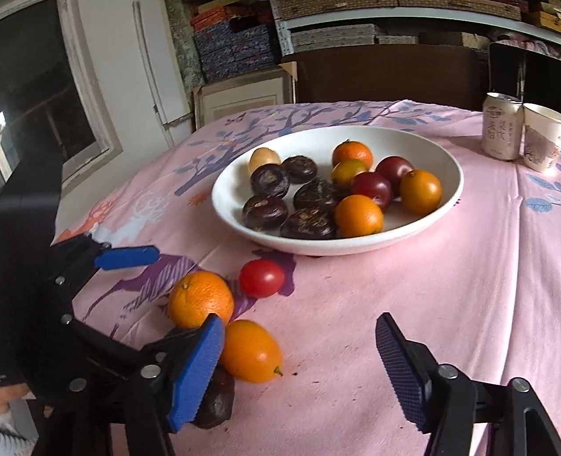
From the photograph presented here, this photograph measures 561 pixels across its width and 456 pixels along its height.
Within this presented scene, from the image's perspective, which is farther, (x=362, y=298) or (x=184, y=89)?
(x=184, y=89)

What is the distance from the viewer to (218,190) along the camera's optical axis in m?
0.275

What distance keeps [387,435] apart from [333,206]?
181 mm

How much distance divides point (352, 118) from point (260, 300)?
41.3cm

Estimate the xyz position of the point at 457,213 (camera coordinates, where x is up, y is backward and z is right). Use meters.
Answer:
(0.017, -0.219, 0.167)

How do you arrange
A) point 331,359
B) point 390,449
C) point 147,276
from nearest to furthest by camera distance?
point 390,449 < point 331,359 < point 147,276

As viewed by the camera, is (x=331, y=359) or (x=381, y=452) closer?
(x=381, y=452)

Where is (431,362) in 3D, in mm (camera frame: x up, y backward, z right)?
(-43, -70, 49)

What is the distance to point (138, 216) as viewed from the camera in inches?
14.22

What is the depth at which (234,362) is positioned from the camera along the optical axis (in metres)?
0.132

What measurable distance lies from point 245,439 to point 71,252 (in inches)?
7.44

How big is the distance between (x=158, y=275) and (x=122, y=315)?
0.056 meters

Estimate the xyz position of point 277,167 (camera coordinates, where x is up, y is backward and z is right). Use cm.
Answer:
(6.3, -27.9, -0.4)

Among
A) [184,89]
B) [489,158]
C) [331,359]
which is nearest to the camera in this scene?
[331,359]

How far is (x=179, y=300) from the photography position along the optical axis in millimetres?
163

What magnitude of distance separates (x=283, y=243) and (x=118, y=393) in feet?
0.455

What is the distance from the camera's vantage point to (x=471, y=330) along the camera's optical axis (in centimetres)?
13.0

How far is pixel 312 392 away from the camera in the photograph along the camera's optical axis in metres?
0.132

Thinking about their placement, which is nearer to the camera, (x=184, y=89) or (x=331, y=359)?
(x=331, y=359)

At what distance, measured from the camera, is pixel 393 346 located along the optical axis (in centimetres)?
8.7

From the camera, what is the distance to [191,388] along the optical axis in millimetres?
72

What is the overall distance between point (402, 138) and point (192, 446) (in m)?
0.377

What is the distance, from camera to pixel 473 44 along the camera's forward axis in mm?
727
